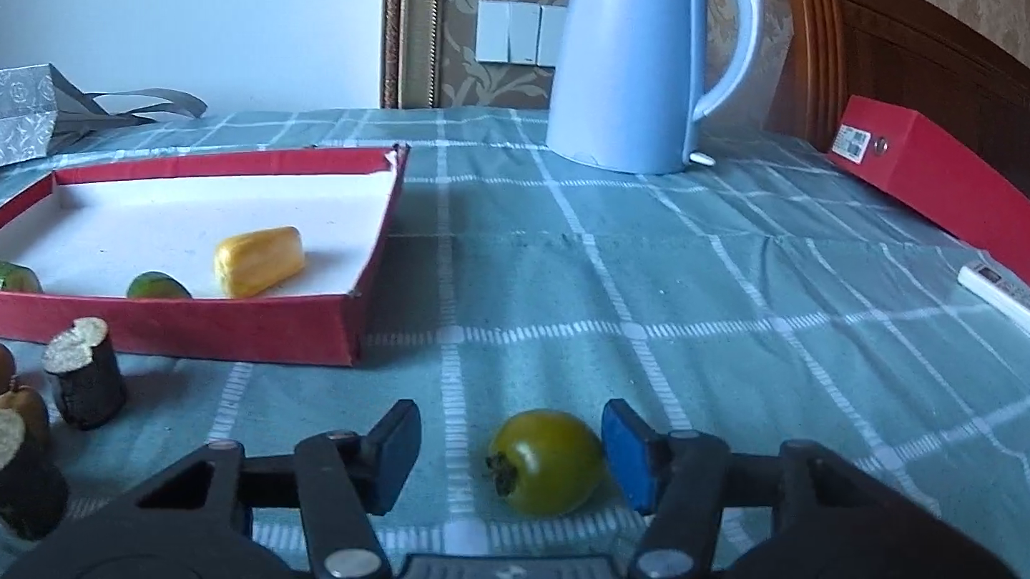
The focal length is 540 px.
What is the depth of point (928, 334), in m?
0.265
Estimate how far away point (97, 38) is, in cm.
61.2
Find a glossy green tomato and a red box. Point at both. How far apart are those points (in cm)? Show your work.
Glossy green tomato: pixel (547, 459), depth ≈ 14.6 cm
Red box: pixel (885, 144), depth ≈ 45.2 cm
Difference in the image plane ≈ 43.6 cm
Depth difference = 45.2 − 14.6 = 30.6 cm
Total distance = √(difference in the image plane² + depth difference²) = √(43.6² + 30.6²) = 53.3 cm
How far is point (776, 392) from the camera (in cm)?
21.6
